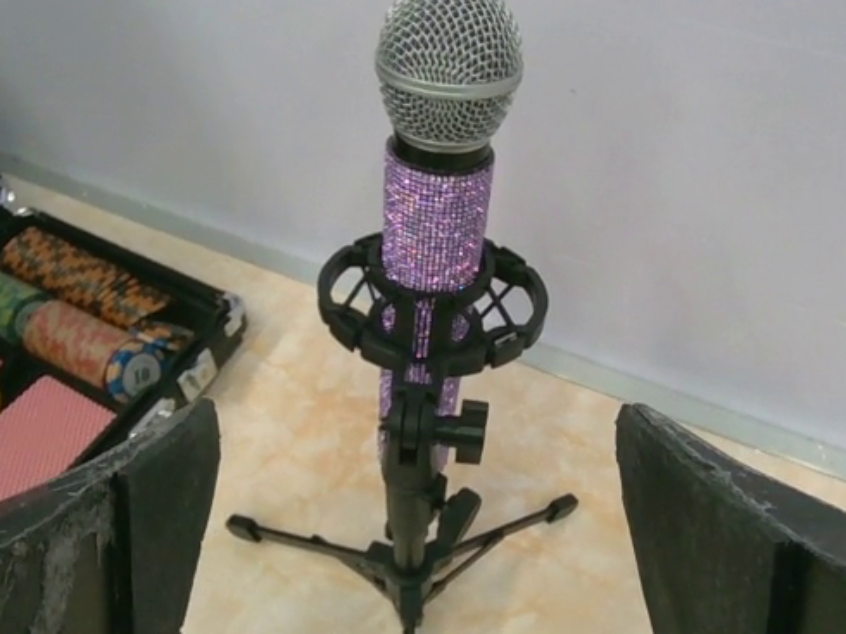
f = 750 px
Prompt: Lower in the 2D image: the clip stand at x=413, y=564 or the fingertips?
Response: the clip stand at x=413, y=564

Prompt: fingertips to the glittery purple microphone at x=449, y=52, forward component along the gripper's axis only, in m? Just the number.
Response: 0.136

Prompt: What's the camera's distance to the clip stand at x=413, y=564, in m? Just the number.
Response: 0.334

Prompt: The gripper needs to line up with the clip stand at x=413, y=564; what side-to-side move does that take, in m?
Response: left by 0.007

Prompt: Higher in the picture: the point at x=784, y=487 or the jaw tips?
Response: the jaw tips

